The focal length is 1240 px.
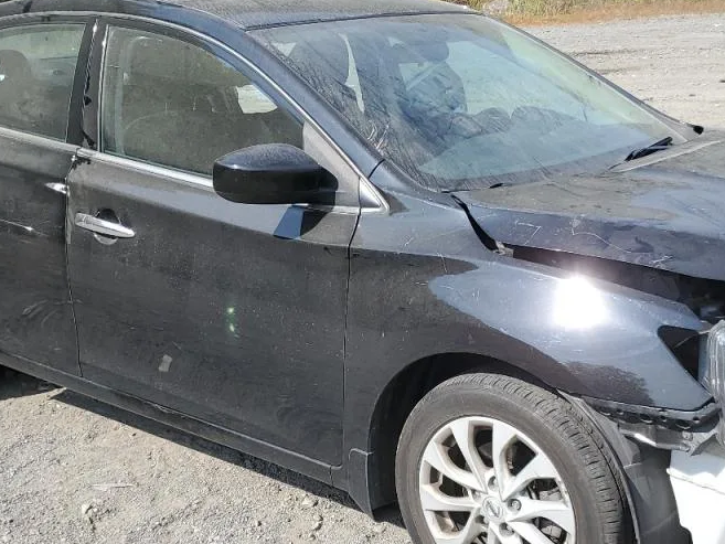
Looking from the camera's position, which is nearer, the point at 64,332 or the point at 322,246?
the point at 322,246

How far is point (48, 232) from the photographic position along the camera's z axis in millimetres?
4413

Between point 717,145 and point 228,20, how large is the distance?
1741 millimetres

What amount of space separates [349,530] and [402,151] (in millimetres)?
1254

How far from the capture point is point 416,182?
3622 mm

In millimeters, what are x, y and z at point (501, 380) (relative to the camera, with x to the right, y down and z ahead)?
(372, 289, 3304)

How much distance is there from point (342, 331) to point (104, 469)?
1.44 m

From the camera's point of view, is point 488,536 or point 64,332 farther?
point 64,332

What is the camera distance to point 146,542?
4056 millimetres

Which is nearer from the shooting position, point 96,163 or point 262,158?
point 262,158

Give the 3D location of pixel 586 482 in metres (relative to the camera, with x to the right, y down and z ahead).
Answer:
(0.57, 0.54, 3.13)

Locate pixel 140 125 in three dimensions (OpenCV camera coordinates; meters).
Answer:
(-0.74, -0.49, 4.24)

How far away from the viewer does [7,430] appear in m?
4.99

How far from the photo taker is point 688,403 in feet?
9.86

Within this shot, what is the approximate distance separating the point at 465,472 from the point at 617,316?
653mm

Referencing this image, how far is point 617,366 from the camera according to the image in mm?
3067

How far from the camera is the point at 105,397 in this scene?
4.45 metres

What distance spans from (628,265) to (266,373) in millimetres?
1218

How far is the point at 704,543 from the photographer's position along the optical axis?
3097mm

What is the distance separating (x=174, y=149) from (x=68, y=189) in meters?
0.46

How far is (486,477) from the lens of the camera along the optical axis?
11.1 ft
